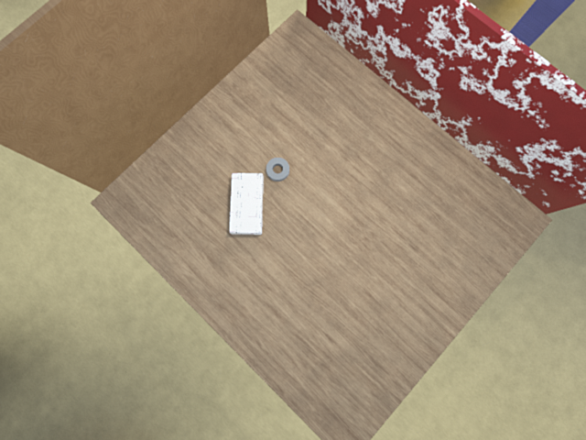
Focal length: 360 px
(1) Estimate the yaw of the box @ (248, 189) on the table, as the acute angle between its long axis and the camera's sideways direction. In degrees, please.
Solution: 89
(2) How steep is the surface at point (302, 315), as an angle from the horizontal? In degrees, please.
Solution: 0
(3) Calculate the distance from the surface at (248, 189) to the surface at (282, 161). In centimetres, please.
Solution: 14
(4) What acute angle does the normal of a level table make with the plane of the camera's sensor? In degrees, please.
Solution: 80
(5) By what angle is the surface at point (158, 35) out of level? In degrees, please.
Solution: 90
